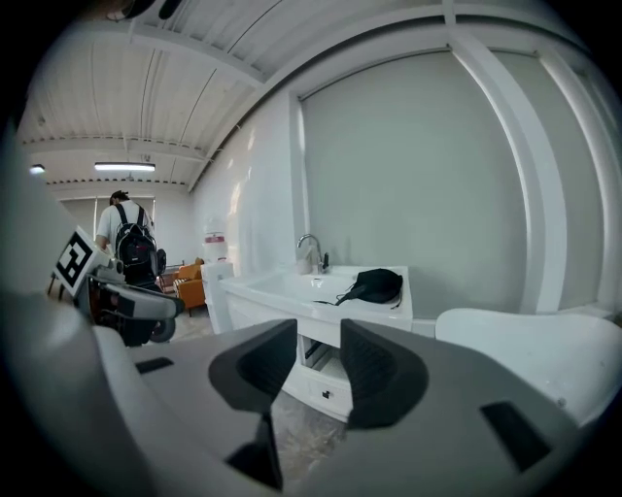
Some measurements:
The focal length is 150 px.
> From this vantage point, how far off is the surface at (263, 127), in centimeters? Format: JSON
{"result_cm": 135.3}
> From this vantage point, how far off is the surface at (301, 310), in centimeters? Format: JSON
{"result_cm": 47.8}
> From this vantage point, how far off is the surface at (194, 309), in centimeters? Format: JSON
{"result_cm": 193.2}
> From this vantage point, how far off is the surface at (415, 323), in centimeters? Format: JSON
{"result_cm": 75.9}
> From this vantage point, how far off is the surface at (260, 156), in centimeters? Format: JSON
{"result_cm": 137.3}
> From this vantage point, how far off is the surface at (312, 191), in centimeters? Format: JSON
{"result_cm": 120.2}
